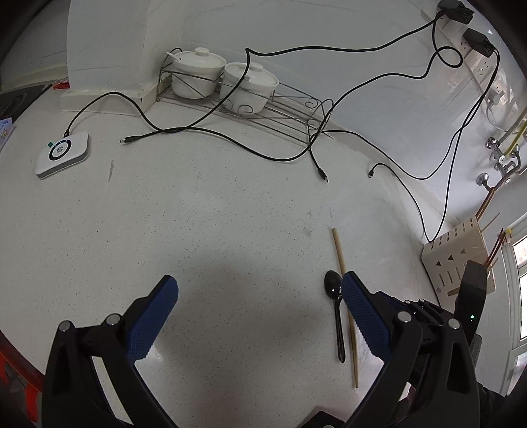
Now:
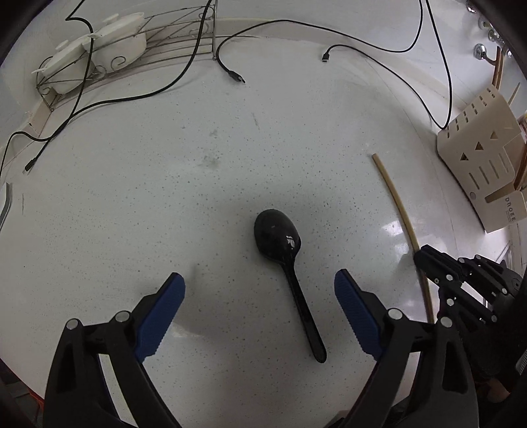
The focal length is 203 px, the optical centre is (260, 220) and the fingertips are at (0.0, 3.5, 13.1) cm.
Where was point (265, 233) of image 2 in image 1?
[329, 282]
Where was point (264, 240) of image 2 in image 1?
[328, 286]
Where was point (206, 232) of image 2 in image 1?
[301, 273]
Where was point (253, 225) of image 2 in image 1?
[324, 276]
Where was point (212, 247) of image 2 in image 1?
[302, 282]
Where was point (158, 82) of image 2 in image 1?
[270, 148]
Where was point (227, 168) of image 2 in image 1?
[315, 239]
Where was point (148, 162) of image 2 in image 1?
[269, 214]
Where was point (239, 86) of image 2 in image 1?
[323, 183]
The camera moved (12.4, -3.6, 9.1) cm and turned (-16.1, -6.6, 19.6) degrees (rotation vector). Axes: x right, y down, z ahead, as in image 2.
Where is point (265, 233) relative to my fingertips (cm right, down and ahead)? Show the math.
Same point in image 1: (329, 282)
Lens distortion: too large to triangulate
Estimated depth ~ 14.1 cm
Right of the camera = (x - centre x) * depth / focal length = (265 - 260) * 14.1 / 203 = 0.3 cm
Down from the camera = (y - centre y) * depth / focal length = (233 - 220) * 14.1 / 203 = 0.9 cm
From the fingertips = (right, down, depth) - fingertips = (0.3, 0.9, 14.1) - (0.0, 3.5, 13.1) = (0.3, -2.6, 1.0) cm
Between the fingers? no
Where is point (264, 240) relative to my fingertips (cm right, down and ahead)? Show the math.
Same point in image 1: (328, 286)
Lens distortion: too large to triangulate
Estimated depth ~ 14.0 cm
Right of the camera = (x - centre x) * depth / focal length = (264 - 260) * 14.0 / 203 = 0.3 cm
Down from the camera = (y - centre y) * depth / focal length = (240 - 220) * 14.0 / 203 = 1.4 cm
From the fingertips = (right, down, depth) - fingertips = (0.3, 1.4, 14.0) - (0.0, 3.5, 13.1) = (0.3, -2.1, 0.9) cm
Between the fingers? maybe
